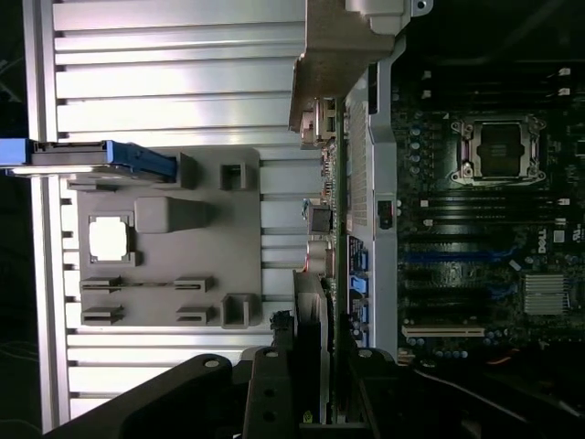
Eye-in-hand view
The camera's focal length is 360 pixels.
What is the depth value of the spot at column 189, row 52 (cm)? 41.9 centimeters, roughly.
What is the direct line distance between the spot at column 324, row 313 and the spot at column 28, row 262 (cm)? I get 153.0 centimeters.
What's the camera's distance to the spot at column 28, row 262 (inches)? Depth: 51.3 inches.
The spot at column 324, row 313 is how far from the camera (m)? It's about 0.128 meters away.
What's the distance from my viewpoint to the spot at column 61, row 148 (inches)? Its depth is about 10.8 inches.
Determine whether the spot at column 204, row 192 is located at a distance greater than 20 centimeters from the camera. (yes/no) yes
